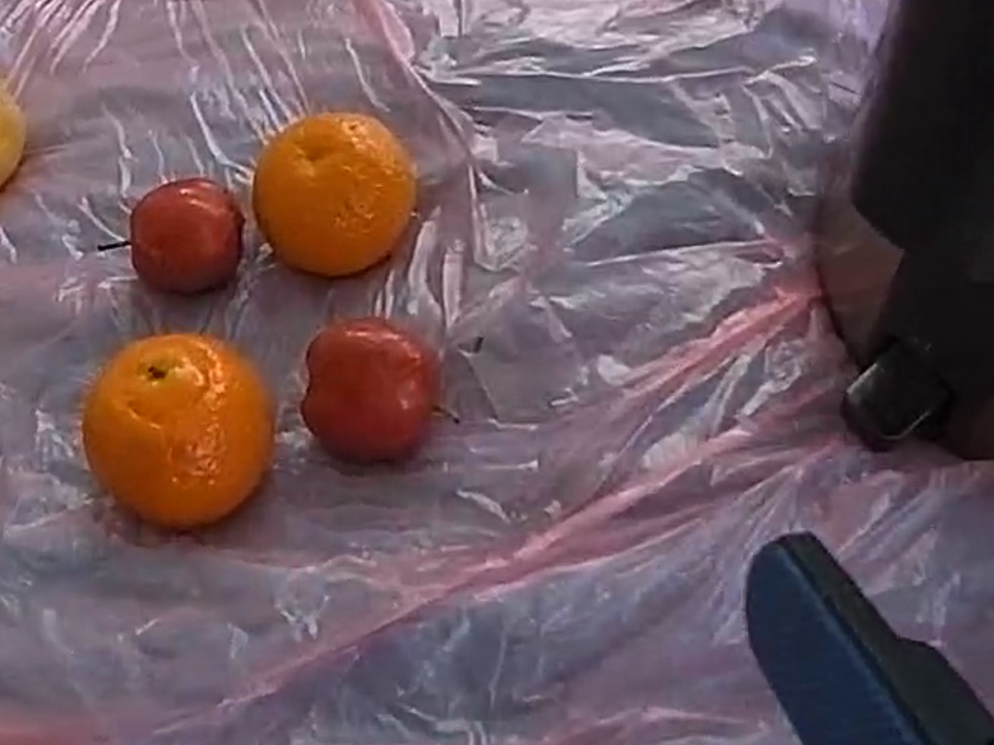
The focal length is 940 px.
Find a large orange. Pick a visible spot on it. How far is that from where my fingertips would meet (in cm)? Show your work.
Where the fingertips would meet: at (367, 531), depth ≈ 12.9 cm
Large orange: at (173, 407), depth ≈ 20.1 cm
Ahead = object depth − fingertip depth = 20.1 − 12.9 = 7.2 cm
Right of the fingertips ≈ -4.2 cm
Down from the fingertips ≈ -0.7 cm
Total distance = √(ahead² + right² + down²) = √(7.2² + (-4.2)² + (-0.7)²) = 8.4 cm
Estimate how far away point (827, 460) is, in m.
0.19
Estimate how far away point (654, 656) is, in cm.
16.3
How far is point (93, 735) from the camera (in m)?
0.17
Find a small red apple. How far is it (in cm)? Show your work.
Position in the image: (368, 374)
Opposite edges: (364, 461), (377, 319)
Apparent size = √((377 − 364)² + (461 − 319)²) = 143 px
True size ≈ 3.3 cm
Distance = focal length × true size ÷ apparent size = 940 × 3.3 ÷ 143 = 21.7 cm
